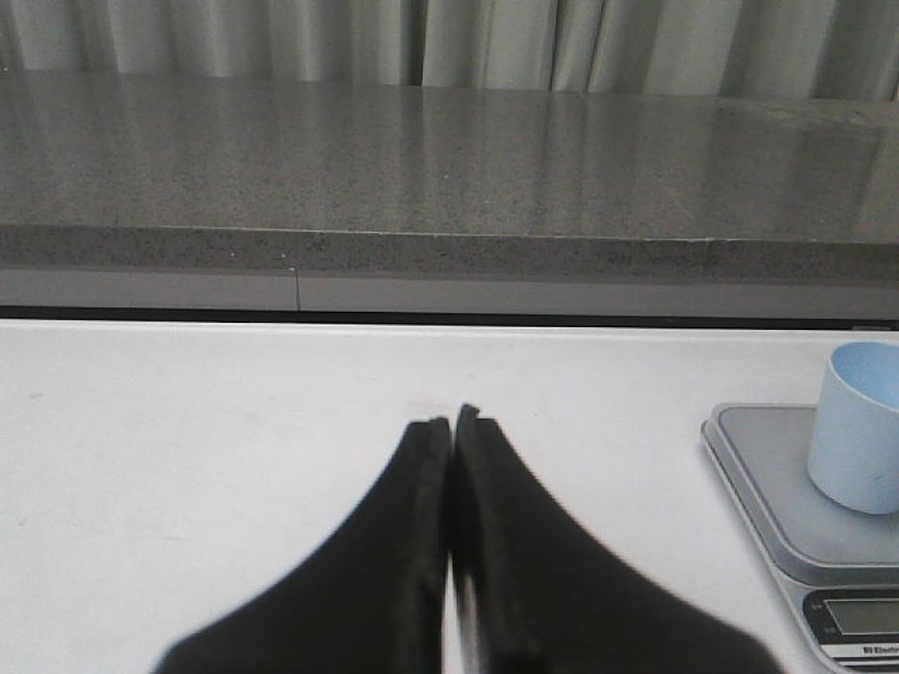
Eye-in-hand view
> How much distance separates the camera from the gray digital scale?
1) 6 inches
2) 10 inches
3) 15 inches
3
